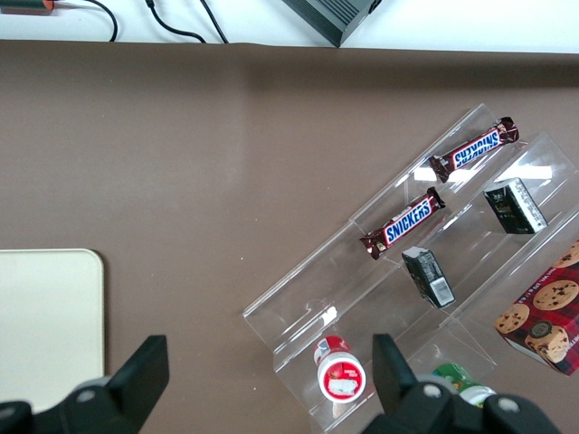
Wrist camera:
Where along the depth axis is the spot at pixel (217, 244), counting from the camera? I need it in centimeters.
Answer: Roughly 59.6 cm.
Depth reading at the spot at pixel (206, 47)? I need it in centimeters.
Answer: Roughly 60.4 cm.
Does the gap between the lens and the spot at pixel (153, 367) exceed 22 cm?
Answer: No.
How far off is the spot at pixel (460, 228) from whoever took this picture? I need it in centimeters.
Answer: Roughly 59.6 cm.
